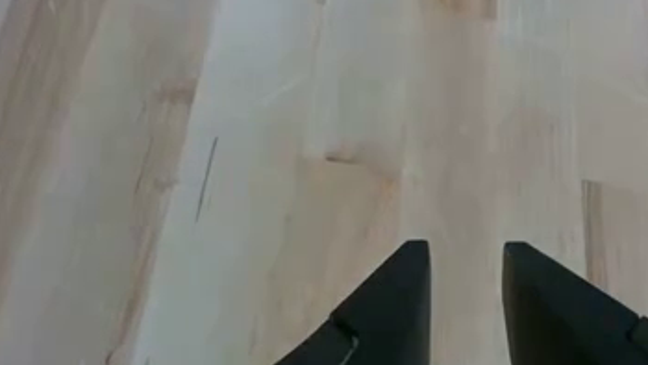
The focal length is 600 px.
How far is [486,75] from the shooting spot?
0.933 feet

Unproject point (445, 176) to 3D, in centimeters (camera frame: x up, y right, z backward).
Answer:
(0.3, 5.4, -26.1)

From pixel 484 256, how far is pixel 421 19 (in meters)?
0.12

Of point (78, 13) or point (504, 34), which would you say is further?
point (504, 34)

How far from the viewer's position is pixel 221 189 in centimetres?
24.5

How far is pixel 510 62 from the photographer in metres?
0.29

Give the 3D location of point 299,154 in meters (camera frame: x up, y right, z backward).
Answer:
(0.012, -0.009, -0.255)

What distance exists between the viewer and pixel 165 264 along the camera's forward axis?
9.13 inches

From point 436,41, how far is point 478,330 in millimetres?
137

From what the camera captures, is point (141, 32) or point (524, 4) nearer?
point (141, 32)

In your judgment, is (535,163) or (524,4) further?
(524,4)

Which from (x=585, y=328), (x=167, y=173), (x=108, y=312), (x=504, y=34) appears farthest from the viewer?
(x=504, y=34)

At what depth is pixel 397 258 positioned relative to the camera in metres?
0.10

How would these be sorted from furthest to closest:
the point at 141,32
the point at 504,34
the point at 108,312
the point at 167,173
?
the point at 504,34
the point at 141,32
the point at 167,173
the point at 108,312

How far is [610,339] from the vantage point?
67 mm

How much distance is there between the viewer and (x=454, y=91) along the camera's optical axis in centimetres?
27.8

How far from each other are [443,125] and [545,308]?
0.20 m

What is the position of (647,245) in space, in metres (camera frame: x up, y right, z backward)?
(-0.030, 0.151, -0.263)

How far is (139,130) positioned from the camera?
0.25 m

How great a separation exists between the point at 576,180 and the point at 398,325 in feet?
0.75

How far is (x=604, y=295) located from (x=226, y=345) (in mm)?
167

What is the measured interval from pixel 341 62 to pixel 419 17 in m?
0.05

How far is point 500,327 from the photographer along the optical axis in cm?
24.0
